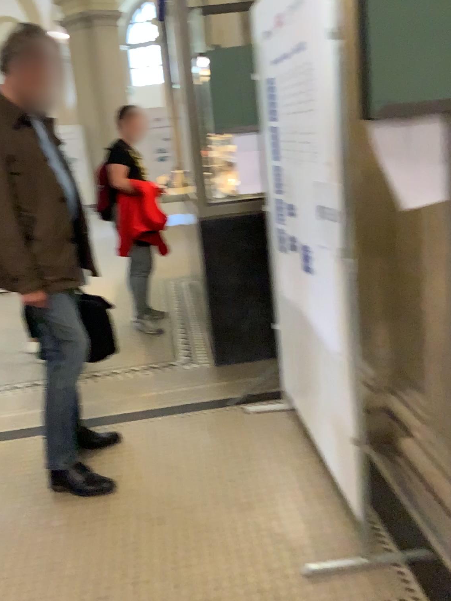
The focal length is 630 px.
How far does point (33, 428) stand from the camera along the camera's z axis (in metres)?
3.39

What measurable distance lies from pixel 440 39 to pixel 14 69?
73.1 inches

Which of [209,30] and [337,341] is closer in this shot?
[337,341]

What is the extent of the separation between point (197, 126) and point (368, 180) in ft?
4.31

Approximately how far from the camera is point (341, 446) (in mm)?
2355

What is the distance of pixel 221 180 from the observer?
3.67m

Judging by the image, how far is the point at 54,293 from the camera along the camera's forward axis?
2.69 metres

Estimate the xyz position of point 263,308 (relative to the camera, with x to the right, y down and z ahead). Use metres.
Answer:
(0.23, 0.05, 3.92)

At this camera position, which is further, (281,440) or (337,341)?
(281,440)

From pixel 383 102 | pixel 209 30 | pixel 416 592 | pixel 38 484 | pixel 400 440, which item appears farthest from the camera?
pixel 209 30

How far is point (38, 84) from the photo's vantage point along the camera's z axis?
2.54 meters

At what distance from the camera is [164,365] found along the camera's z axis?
4170mm

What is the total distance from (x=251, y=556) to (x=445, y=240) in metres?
1.26

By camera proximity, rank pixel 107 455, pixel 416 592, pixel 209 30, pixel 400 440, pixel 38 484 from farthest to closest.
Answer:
pixel 209 30 → pixel 107 455 → pixel 38 484 → pixel 400 440 → pixel 416 592

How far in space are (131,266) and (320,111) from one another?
3.14 metres

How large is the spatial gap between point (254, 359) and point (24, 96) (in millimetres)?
2114

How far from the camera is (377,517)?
2379 mm

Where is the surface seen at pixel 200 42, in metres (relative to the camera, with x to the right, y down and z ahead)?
(-0.13, -1.39, 3.37)

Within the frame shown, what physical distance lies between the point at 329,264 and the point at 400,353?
85 cm

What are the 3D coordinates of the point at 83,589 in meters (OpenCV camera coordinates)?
(-0.47, 0.96, 2.12)

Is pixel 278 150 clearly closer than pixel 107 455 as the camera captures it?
Yes

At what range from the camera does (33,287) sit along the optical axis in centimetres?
264

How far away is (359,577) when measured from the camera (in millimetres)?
2057
